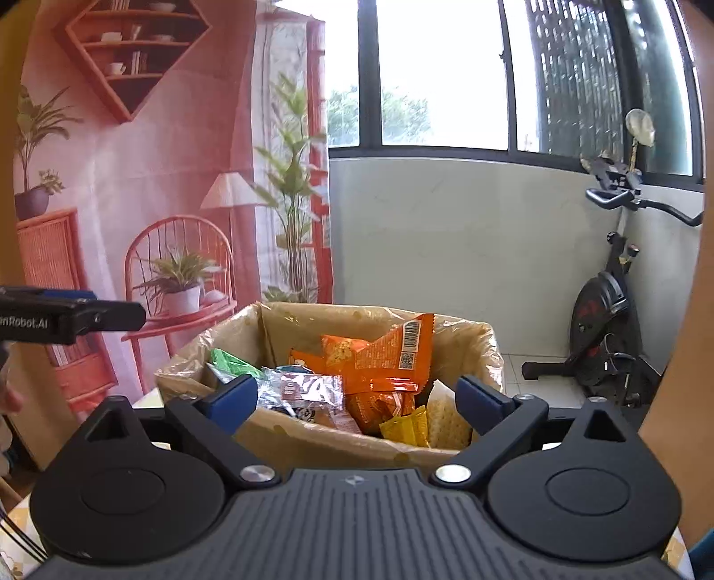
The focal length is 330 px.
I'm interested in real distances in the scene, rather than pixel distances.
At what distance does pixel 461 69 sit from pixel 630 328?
1.472 metres

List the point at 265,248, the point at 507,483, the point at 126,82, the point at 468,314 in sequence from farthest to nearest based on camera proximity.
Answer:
the point at 468,314, the point at 265,248, the point at 126,82, the point at 507,483

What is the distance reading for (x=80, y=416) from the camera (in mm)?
790

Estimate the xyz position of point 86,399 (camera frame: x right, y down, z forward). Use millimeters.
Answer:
(-877, 341, 799)

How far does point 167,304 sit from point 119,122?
63.7 centimetres

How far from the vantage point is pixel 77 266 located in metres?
0.747

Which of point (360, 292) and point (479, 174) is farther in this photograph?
point (360, 292)

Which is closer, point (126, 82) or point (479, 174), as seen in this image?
point (126, 82)

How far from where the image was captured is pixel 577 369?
4.165 ft

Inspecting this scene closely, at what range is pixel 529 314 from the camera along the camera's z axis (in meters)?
1.567

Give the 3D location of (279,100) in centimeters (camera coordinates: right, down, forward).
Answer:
(-29.1, -78.3, 115.0)

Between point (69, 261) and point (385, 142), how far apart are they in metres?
1.528

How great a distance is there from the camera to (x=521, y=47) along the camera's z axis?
126.8cm

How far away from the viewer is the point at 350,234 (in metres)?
1.686

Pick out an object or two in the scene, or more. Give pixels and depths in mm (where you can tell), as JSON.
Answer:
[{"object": "pale cracker pack", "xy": [446, 417], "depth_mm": 283}, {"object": "orange bag", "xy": [379, 362], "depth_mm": 315}, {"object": "green pack", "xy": [230, 359], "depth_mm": 347}, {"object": "small yellow pack", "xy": [404, 428], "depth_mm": 271}, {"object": "silvery pack", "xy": [304, 388], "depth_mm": 294}, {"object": "exercise bike", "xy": [612, 330]}]

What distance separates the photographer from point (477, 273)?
62.34 inches

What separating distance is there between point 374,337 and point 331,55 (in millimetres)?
1815

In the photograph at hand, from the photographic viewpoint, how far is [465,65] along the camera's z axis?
1.379 m
